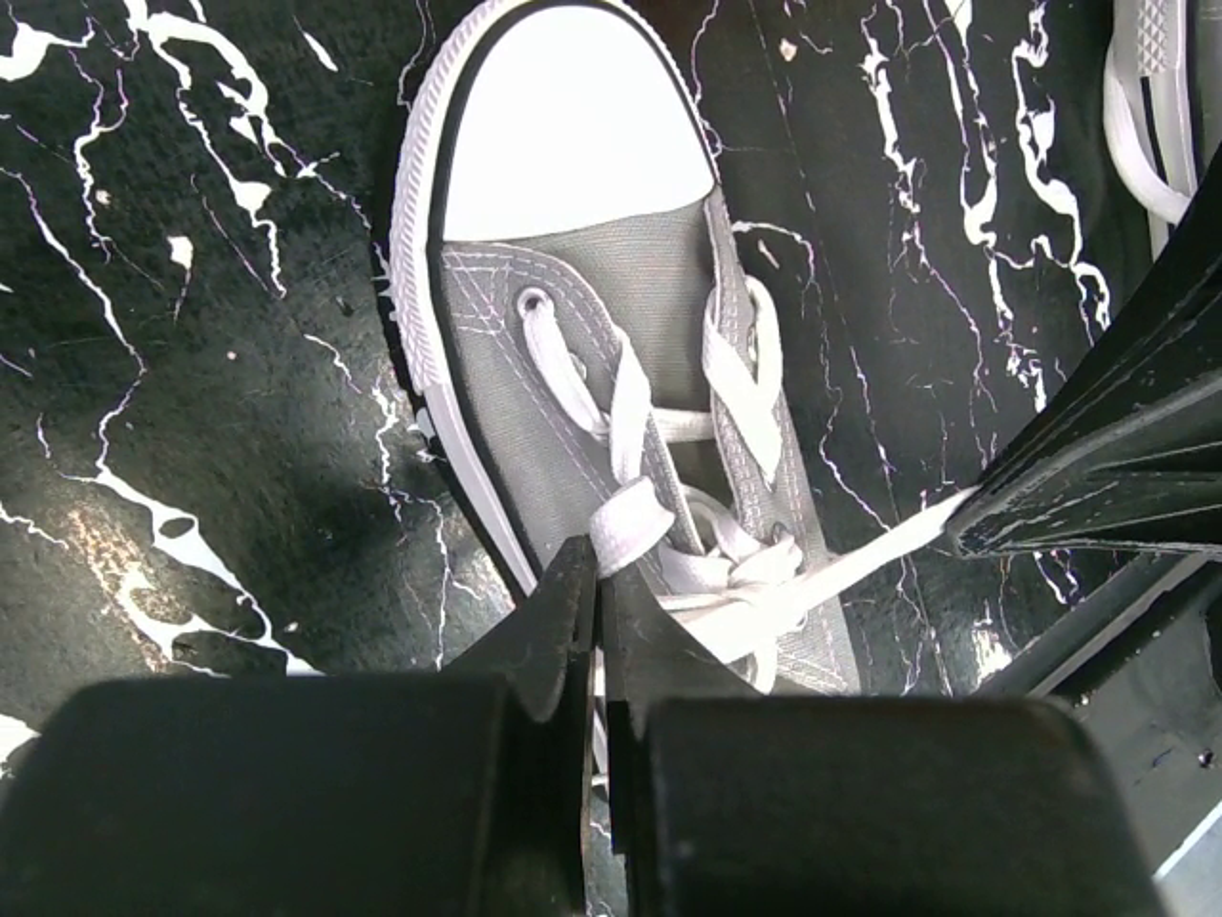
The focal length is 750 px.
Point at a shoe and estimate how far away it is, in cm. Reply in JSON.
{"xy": [592, 339], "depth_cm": 16.7}
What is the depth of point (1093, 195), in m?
0.306
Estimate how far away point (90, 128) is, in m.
0.164
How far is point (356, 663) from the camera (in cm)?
20.1
